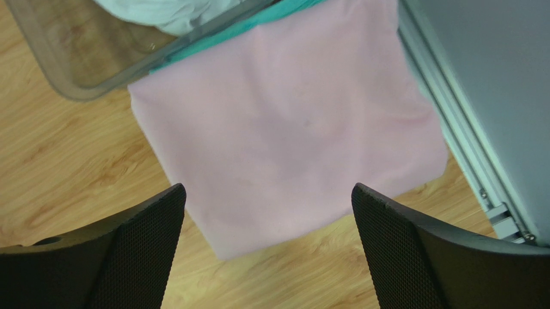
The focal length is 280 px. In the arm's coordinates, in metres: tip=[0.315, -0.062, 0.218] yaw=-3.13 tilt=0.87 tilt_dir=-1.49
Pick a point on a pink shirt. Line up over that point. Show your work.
Pink shirt: pixel (268, 213)
Spot straight below the gripper: (281, 169)
Error right in the picture ≈ -0.012 m
Error up in the picture ≈ -0.042 m
Picture right, in the arm's axes = (cos(yaw), sin(yaw)) = (cos(-3.13), sin(-3.13)) = (-1.000, -0.012)
Picture up, in the arm's axes = (-sin(yaw), cos(yaw)) = (0.012, -1.000)
Move = error right · picture right + error up · picture up = -0.012 · (-1.000, -0.012) + (-0.042) · (0.012, -1.000) = (0.011, 0.042) m
Target = tip + move = (0.315, -0.062) + (0.011, 0.042) = (0.326, -0.020) m
Distance to move = √(0.011² + 0.042²) = 0.043 m
Lined up before moving (within 0.02 m)? 0.043 ≥ 0.02, so no
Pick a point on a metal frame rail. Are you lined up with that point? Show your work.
Metal frame rail: pixel (464, 161)
Spot straight below the gripper: (281, 169)
Error right in the picture ≈ 0.232 m
Error up in the picture ≈ 0.002 m
Picture right, in the arm's axes = (cos(yaw), sin(yaw)) = (cos(-3.13), sin(-3.13)) = (-1.000, -0.012)
Picture up, in the arm's axes = (-sin(yaw), cos(yaw)) = (0.012, -1.000)
Move = error right · picture right + error up · picture up = 0.232 · (-1.000, -0.012) + 0.002 · (0.012, -1.000) = (-0.232, -0.005) m
Target = tip + move = (0.315, -0.062) + (-0.232, -0.005) = (0.083, -0.067) m
Distance to move = √((-0.232)² + (-0.005)²) = 0.232 m
Lined up (within 0.02 m)? 0.232 ≥ 0.02, so no
